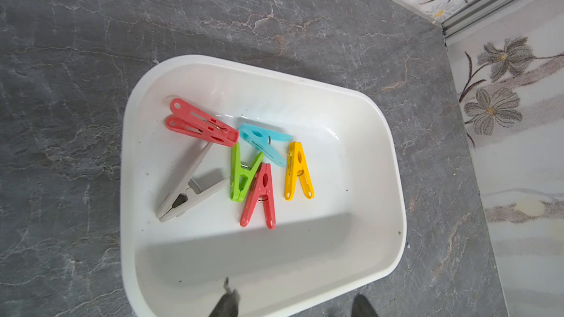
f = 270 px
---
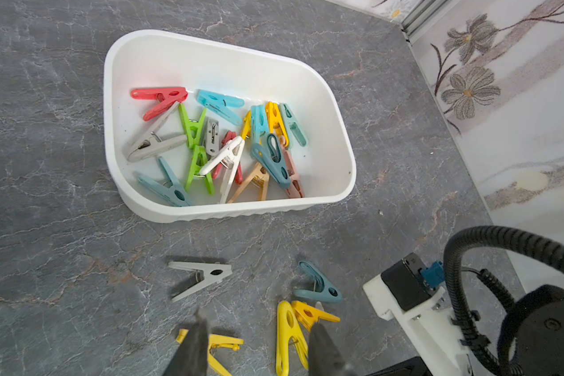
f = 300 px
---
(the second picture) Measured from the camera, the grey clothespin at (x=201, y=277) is 26.3 cm away.
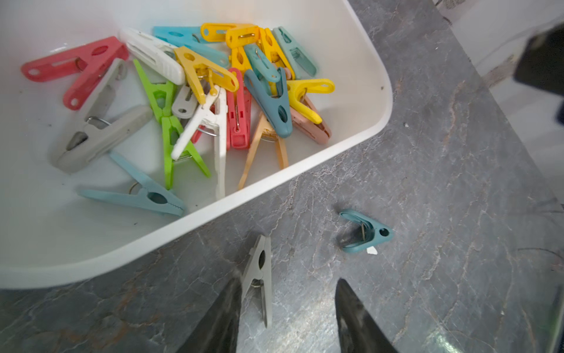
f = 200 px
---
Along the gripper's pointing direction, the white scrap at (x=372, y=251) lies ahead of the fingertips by 7.3 cm.
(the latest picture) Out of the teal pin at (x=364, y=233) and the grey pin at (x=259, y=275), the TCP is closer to the grey pin.
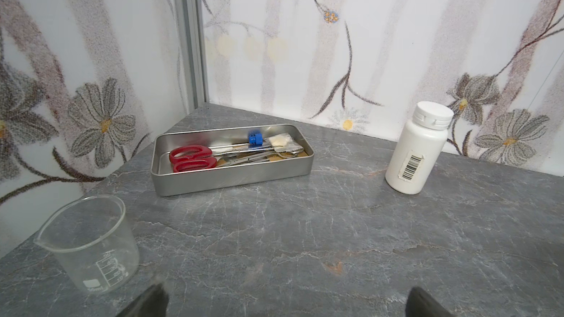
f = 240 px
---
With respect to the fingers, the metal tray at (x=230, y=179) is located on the left.
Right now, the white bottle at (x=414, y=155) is 25.8 cm from the gripper tips.
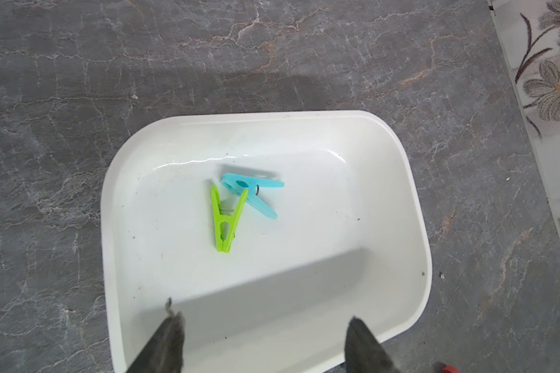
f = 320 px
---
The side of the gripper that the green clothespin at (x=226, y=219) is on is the left.
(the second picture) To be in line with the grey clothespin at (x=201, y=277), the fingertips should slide 4.8 cm left.
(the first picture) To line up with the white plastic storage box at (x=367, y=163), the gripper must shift right.
